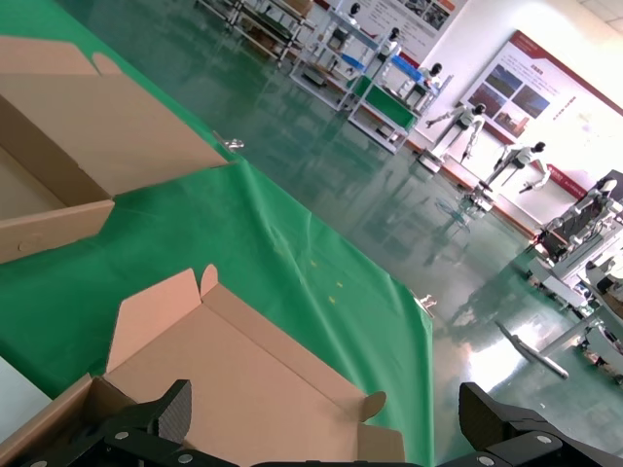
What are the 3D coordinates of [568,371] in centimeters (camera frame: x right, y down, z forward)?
(184.2, 98.7, 272.8)

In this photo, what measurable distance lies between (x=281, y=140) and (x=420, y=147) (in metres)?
2.933

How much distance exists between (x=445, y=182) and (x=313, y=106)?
6.990 feet

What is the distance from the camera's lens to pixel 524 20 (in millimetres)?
4829

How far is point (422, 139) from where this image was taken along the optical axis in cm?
542.6

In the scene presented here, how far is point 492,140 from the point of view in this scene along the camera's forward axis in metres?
5.261

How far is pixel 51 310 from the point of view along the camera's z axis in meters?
0.334

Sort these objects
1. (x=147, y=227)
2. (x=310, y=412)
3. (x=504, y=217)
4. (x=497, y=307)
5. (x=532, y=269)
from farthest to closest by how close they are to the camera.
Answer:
(x=504, y=217)
(x=532, y=269)
(x=497, y=307)
(x=147, y=227)
(x=310, y=412)

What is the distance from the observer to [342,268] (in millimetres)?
706

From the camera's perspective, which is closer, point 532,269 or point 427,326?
point 427,326

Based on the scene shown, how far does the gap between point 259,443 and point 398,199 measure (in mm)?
3486

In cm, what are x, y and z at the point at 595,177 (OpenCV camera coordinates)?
(379.2, -77.3, 507.4)

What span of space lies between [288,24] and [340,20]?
690mm

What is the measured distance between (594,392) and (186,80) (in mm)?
3860

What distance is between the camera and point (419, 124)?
541.0 centimetres

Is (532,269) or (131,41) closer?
(131,41)

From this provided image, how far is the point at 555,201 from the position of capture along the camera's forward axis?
5259 millimetres

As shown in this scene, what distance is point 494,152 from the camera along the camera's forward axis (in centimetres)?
528.9

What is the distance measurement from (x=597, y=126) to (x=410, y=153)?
2392mm

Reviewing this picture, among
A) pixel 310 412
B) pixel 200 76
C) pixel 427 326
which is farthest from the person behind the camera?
pixel 200 76

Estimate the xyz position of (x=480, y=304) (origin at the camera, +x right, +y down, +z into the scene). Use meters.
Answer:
(1.230, 0.509, 2.798)

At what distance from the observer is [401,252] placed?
2.766 meters

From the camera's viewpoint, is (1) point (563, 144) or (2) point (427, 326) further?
(1) point (563, 144)
